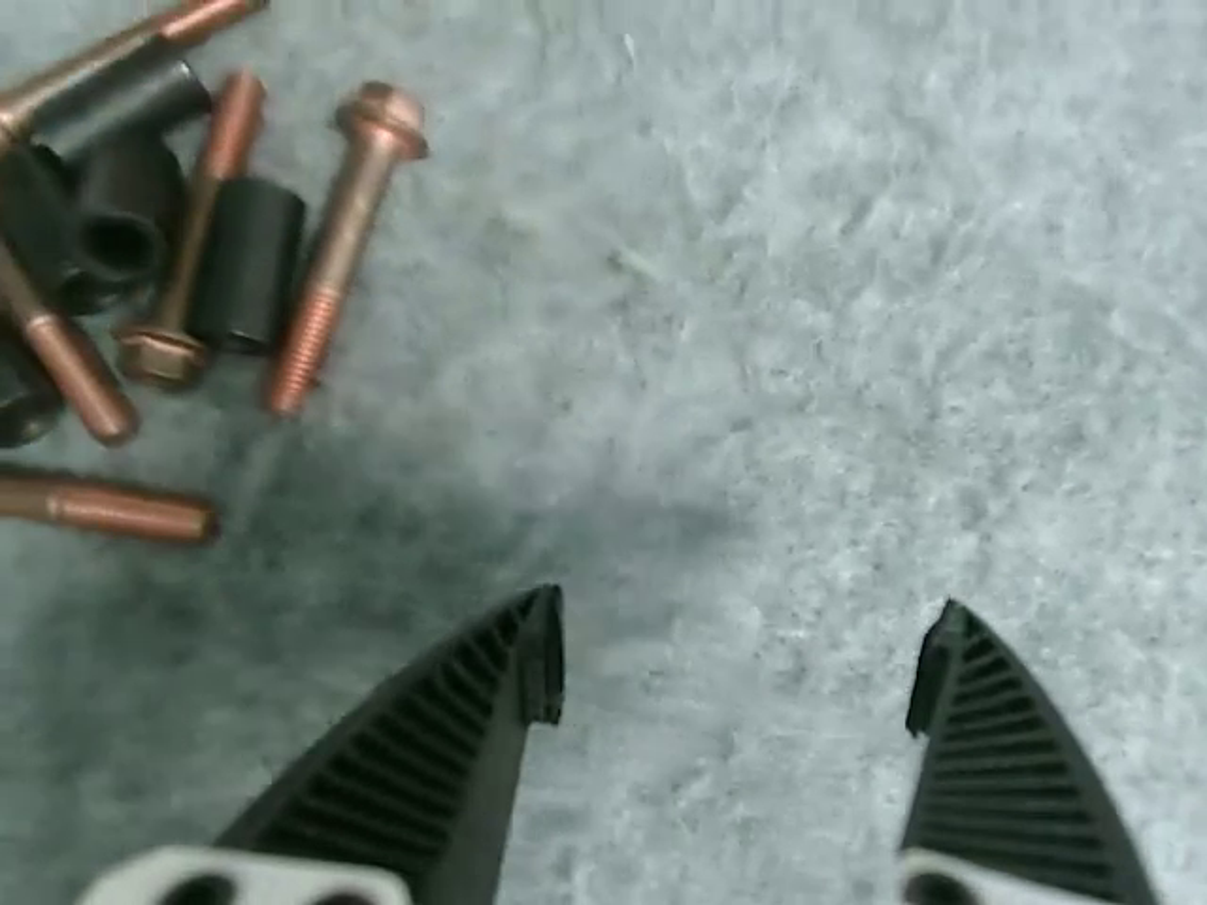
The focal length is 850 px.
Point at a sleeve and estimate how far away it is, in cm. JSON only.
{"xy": [246, 263], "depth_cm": 17.8}
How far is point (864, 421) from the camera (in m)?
0.179
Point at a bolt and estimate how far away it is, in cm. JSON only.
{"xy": [346, 246], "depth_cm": 18.4}
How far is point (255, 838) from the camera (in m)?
0.076
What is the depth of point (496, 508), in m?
0.178
